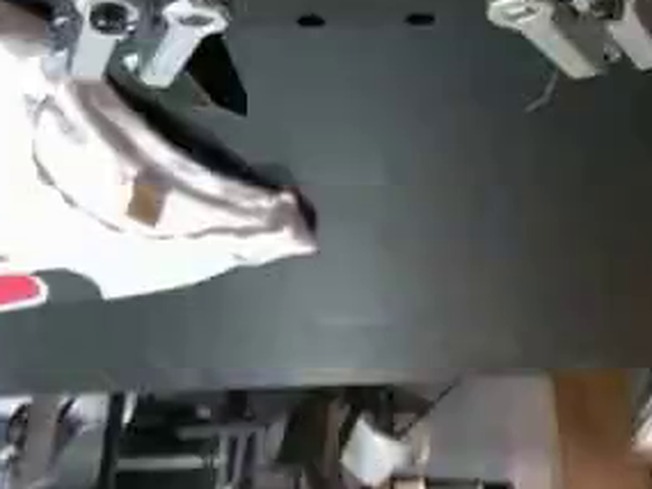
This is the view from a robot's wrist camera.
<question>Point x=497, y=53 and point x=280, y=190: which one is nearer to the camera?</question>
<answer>point x=497, y=53</answer>
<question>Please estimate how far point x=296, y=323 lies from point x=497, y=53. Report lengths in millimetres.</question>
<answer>about 342 mm</answer>
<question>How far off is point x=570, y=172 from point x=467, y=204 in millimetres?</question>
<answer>about 64 mm</answer>
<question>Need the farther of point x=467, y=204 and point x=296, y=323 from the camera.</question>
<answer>point x=296, y=323</answer>
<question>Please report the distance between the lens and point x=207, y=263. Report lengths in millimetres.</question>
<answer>about 469 mm</answer>
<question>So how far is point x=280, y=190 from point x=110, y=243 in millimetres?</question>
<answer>about 98 mm</answer>
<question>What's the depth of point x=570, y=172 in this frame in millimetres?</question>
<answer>about 408 mm</answer>
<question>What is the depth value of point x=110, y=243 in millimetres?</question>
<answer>about 437 mm</answer>
